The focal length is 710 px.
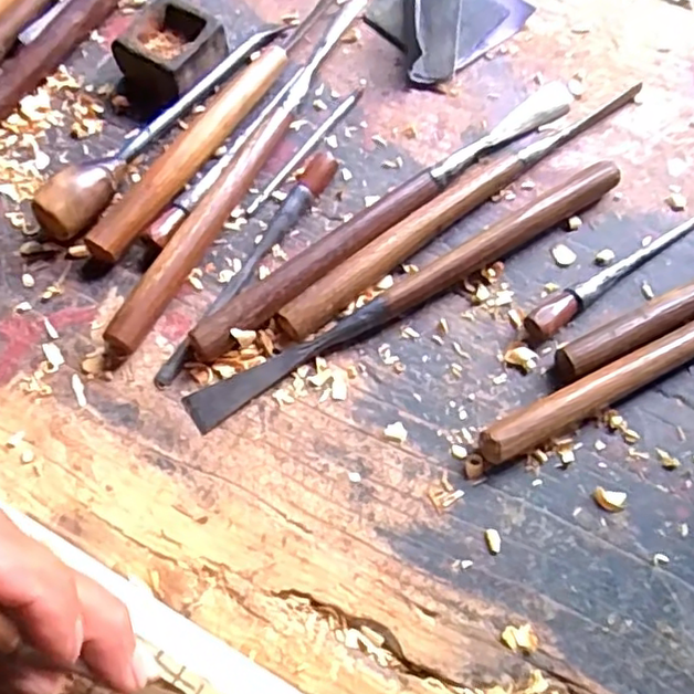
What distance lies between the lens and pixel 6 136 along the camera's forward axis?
399mm

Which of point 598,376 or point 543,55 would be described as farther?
point 543,55

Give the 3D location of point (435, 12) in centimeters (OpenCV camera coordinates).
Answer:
(5.3, -19.9, 42.2)

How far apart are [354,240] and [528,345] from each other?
0.338 ft

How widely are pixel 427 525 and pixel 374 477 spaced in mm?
32

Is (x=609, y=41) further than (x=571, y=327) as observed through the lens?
Yes

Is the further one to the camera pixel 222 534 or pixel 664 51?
pixel 664 51

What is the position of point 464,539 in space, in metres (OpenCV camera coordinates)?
(0.053, 0.087, 0.319)

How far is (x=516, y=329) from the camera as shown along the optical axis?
36.2cm

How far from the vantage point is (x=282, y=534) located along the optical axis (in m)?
0.32

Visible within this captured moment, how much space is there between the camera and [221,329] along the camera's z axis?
33.9 centimetres

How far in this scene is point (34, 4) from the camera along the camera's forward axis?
0.42 meters

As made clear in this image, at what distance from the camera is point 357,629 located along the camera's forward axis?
30.4cm

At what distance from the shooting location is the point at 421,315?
1.189 feet

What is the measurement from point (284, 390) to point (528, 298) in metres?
0.14

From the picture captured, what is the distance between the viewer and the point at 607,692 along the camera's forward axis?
0.30 metres

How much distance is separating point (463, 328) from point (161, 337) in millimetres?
152

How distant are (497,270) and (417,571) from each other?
6.23 inches

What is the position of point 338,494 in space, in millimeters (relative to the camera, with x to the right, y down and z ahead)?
(-4, 67, 325)

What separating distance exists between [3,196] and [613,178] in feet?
1.08

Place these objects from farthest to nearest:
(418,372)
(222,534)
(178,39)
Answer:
(178,39), (418,372), (222,534)

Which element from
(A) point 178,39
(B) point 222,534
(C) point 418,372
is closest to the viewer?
(B) point 222,534

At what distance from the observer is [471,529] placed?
320 mm
